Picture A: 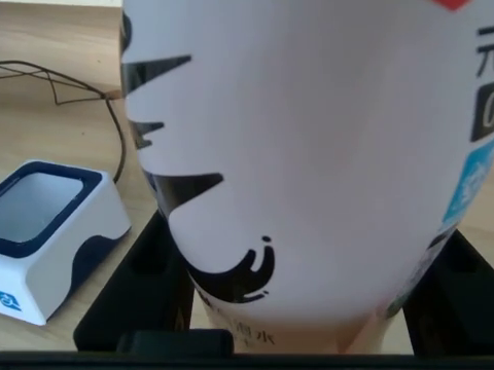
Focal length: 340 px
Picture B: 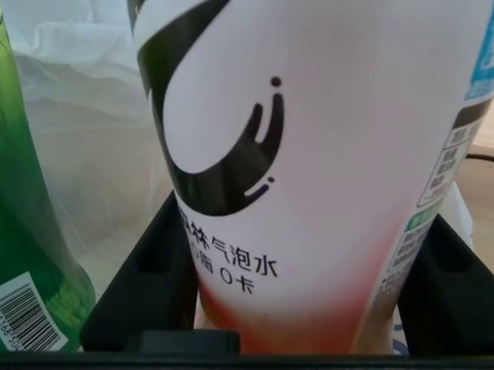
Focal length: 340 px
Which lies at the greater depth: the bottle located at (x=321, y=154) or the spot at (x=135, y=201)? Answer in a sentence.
The spot at (x=135, y=201) is further away.
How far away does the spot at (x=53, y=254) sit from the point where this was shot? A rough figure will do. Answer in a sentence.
The depth is 0.12 m.
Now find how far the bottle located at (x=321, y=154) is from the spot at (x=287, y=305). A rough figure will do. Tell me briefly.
Around 0.03 m, point to point.
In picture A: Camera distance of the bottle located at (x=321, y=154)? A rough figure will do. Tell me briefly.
Roughly 0.05 m from the viewpoint.
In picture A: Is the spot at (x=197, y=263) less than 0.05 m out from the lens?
no
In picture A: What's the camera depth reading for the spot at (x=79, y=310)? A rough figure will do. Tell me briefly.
About 0.25 m.
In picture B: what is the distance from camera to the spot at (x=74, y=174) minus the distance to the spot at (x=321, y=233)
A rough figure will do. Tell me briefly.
0.10 m more distance.
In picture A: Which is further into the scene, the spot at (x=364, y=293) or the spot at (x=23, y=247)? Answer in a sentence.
The spot at (x=23, y=247) is further.
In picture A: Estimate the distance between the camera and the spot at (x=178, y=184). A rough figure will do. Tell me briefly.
Maybe 0.06 m.
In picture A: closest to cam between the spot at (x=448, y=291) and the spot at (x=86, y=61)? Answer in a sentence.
The spot at (x=448, y=291) is the nearer one.
